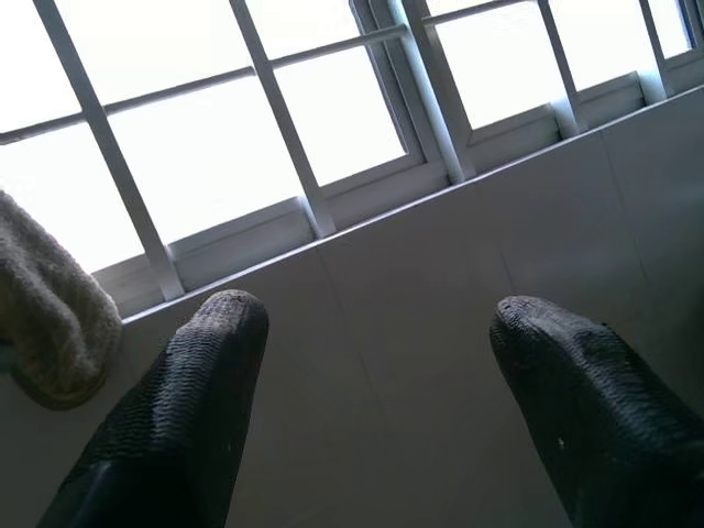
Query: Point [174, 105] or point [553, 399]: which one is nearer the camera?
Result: point [553, 399]
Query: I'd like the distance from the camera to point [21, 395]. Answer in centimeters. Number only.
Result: 35.3
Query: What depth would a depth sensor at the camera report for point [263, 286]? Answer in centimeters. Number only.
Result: 41.2
